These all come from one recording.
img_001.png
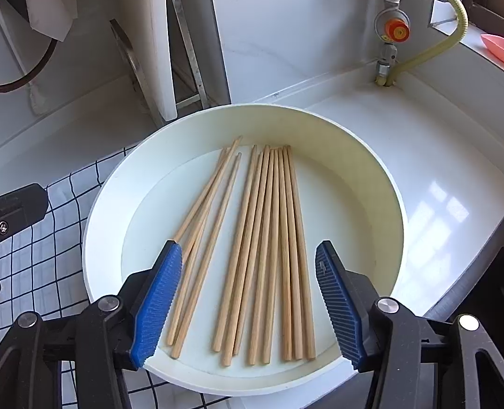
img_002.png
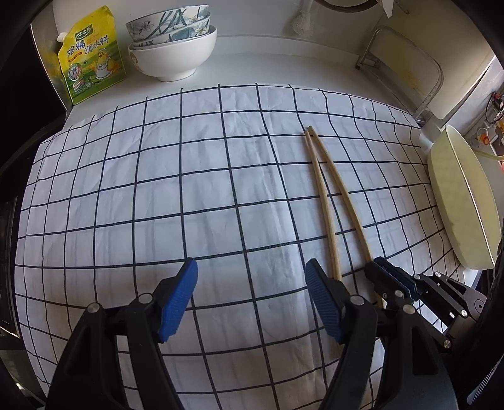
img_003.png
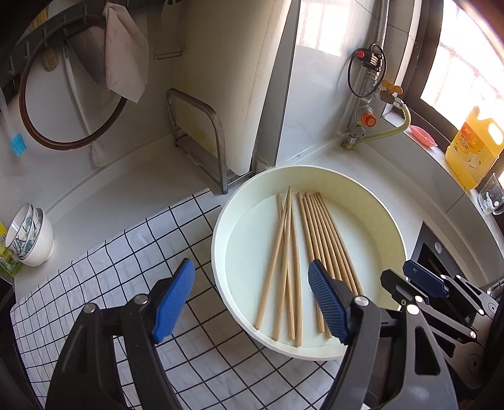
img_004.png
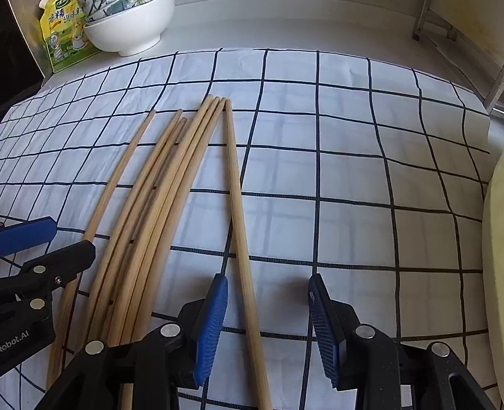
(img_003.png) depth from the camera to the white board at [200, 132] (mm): 323
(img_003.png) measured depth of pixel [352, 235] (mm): 303
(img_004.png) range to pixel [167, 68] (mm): 225
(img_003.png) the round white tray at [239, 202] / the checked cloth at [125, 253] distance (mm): 215
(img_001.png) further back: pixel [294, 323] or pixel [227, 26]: pixel [227, 26]
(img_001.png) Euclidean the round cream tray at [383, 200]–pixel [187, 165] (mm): 229
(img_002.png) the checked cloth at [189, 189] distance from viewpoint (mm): 165
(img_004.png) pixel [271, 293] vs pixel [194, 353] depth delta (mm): 53
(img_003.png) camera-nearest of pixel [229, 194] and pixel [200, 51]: pixel [200, 51]
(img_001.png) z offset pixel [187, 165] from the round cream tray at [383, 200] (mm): 96
